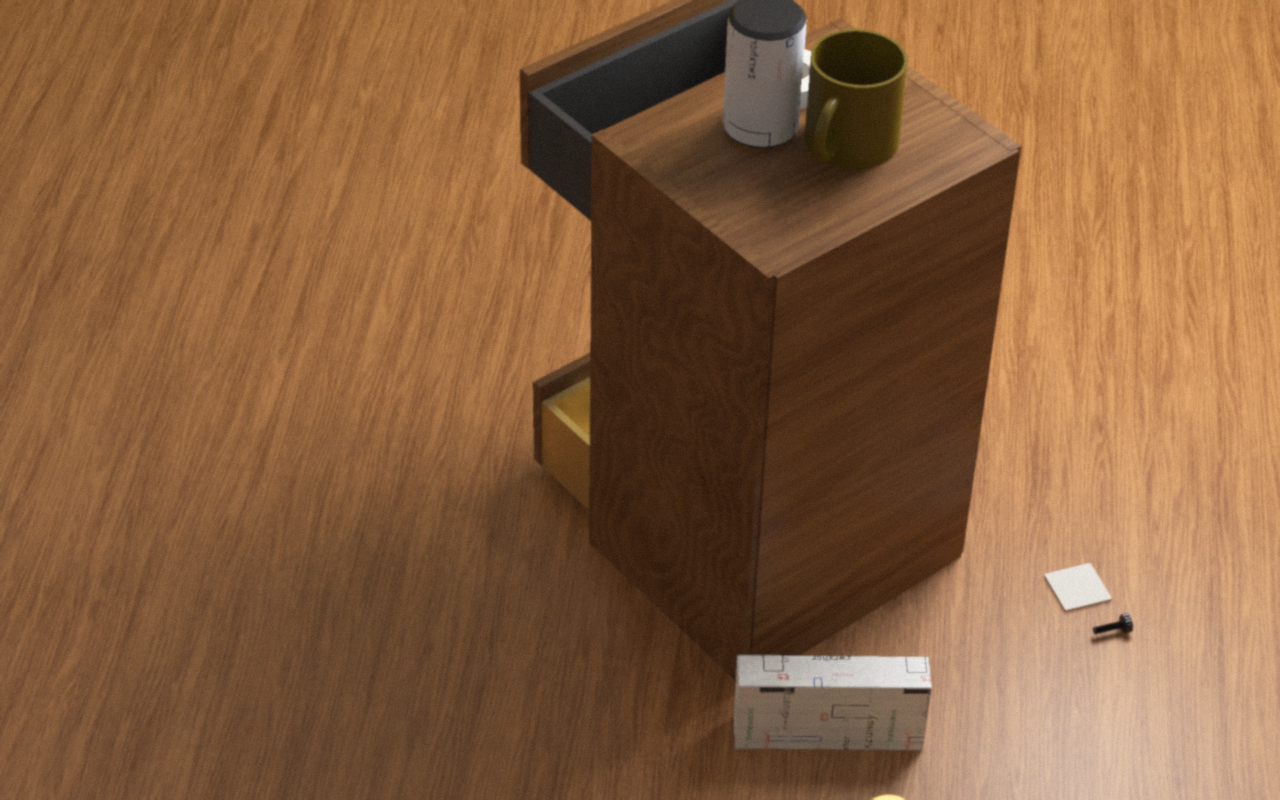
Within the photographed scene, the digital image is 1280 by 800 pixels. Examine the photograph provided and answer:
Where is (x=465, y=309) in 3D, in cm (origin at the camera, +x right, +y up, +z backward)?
(-19.0, 9.9, -300.6)

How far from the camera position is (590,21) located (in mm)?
3394

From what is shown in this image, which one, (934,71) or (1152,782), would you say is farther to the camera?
(934,71)

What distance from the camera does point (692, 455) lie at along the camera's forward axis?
2504 millimetres

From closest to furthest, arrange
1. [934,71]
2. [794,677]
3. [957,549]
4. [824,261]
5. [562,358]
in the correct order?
[824,261] < [794,677] < [957,549] < [562,358] < [934,71]

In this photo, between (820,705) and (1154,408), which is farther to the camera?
(1154,408)

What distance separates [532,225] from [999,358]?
0.549m

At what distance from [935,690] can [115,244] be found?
107.3cm

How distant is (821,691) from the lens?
251.3cm

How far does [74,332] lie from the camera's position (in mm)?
2968

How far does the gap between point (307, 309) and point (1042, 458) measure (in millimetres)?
807

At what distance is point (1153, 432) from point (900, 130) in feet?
2.119

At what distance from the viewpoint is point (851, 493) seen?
2.543 m

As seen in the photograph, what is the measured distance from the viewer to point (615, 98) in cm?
257.1

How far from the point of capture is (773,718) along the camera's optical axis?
2539 millimetres

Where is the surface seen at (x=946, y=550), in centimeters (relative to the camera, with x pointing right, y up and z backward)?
(30.2, -14.8, -272.3)

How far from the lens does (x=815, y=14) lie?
3.413m

